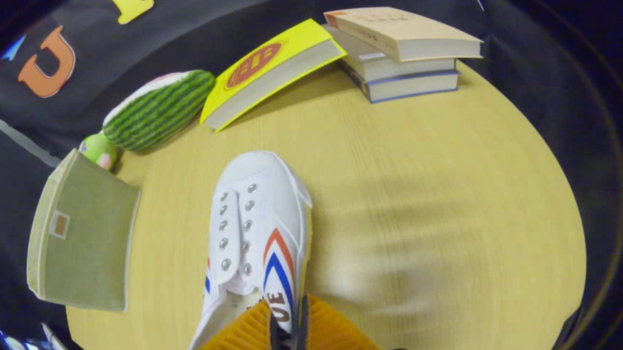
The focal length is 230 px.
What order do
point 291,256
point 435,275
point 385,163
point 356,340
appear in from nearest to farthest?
1. point 356,340
2. point 291,256
3. point 435,275
4. point 385,163

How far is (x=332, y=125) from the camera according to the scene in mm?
306

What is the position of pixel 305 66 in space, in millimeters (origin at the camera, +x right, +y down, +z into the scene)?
(-4, -174, 283)

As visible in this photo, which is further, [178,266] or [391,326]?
[178,266]

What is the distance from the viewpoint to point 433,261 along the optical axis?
17.2 cm

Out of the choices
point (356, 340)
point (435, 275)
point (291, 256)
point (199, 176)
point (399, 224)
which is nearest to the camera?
point (356, 340)

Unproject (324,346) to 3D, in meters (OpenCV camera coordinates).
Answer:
(0.009, 0.085, 0.073)

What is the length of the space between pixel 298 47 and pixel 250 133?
0.172 meters

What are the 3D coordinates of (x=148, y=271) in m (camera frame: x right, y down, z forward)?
(-0.233, 0.153, 0.236)

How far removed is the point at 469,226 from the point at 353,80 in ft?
0.959

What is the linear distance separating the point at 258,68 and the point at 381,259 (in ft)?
1.101

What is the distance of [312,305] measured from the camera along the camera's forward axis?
0.115 m

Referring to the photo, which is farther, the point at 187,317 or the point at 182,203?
the point at 182,203

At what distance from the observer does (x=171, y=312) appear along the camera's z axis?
0.193m

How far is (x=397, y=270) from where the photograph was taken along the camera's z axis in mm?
175

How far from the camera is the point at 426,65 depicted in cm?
25.4

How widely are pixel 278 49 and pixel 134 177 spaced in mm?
406

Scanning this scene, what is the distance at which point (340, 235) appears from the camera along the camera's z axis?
0.684ft

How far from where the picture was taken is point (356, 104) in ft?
1.050

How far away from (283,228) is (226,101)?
0.282 m

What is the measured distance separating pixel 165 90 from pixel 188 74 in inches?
2.43

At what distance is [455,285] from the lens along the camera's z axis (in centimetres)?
15.1

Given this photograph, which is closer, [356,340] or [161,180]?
[356,340]
